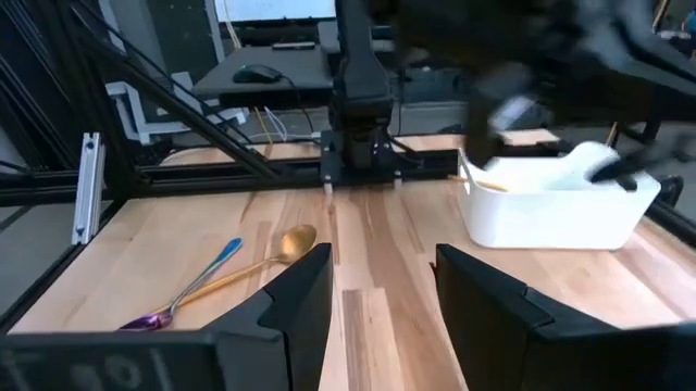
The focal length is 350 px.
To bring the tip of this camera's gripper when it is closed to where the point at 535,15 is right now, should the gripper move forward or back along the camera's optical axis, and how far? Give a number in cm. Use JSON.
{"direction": "forward", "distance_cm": 9.0}

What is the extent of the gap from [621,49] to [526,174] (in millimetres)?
325

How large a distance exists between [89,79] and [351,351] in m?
0.46

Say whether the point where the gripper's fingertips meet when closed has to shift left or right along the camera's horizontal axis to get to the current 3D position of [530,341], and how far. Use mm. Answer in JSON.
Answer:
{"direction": "right", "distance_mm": 19}

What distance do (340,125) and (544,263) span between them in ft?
1.03

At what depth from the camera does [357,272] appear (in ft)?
1.27

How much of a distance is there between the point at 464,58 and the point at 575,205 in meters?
0.23

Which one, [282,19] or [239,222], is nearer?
[239,222]

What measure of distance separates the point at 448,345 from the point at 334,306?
11.1 cm

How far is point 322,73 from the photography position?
94.5 centimetres

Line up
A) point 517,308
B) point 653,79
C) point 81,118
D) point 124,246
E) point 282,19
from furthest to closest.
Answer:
1. point 282,19
2. point 81,118
3. point 124,246
4. point 653,79
5. point 517,308

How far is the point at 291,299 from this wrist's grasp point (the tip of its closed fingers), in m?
0.05

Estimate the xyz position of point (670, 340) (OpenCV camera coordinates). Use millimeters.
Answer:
(32, 15, 36)

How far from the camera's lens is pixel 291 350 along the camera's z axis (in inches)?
2.42

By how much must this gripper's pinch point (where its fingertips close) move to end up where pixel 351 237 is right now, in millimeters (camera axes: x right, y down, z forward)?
(-14, 33, 332)

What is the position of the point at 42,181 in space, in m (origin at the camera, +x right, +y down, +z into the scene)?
(-0.490, -0.022, 0.549)

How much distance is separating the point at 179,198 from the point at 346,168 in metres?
0.26

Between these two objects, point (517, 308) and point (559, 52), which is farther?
point (559, 52)

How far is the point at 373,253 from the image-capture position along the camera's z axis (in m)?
0.41

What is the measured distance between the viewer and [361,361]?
295 millimetres

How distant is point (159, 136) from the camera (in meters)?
1.70

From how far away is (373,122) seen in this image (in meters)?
0.51

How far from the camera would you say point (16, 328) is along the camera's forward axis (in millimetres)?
328

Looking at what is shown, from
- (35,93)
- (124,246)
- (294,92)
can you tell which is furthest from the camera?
(35,93)

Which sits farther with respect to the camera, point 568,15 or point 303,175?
point 303,175

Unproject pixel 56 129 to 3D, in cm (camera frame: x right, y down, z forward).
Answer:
(-187.0, -41.4, 218.9)

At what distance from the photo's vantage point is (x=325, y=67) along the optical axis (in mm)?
1008
